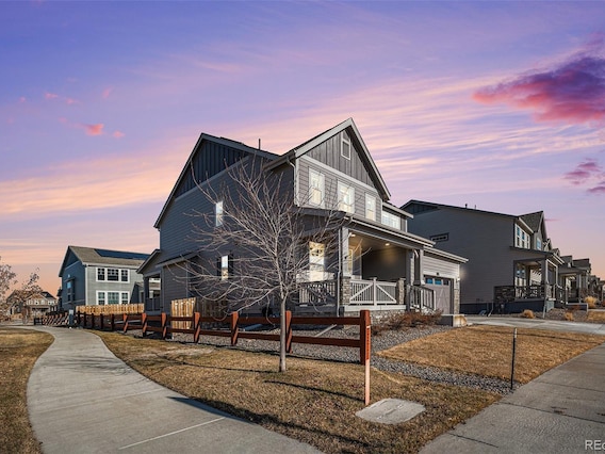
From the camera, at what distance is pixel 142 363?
12.0 meters

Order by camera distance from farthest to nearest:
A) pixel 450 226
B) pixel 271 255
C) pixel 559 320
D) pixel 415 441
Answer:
pixel 450 226 → pixel 559 320 → pixel 271 255 → pixel 415 441

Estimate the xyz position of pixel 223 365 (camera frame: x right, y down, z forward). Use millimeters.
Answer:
(-2075, 3612, 11104)

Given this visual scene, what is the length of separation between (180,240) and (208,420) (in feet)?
75.0

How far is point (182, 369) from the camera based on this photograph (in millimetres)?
10895

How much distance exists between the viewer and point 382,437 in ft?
19.6

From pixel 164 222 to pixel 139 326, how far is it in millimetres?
8787

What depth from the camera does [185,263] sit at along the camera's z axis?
26.5 m

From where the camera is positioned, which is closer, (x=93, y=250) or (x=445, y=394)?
(x=445, y=394)

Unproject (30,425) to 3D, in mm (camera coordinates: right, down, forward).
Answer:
(-4466, 3262, 7042)

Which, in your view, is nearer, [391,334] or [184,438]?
[184,438]

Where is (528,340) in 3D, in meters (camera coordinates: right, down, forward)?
(7.76, 3.89, 14.27)

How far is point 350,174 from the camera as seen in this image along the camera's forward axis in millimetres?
23750

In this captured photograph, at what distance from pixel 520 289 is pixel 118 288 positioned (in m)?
41.9

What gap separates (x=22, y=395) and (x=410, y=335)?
38.2ft

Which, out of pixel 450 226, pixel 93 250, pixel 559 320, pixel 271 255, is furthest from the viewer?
pixel 93 250

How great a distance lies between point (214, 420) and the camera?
6957 mm

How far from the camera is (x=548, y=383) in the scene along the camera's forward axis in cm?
883

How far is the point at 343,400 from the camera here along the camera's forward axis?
755cm

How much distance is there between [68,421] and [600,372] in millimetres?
11258

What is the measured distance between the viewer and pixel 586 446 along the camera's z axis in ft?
18.5

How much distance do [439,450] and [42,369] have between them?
11.1 meters

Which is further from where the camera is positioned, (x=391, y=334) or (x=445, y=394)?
(x=391, y=334)
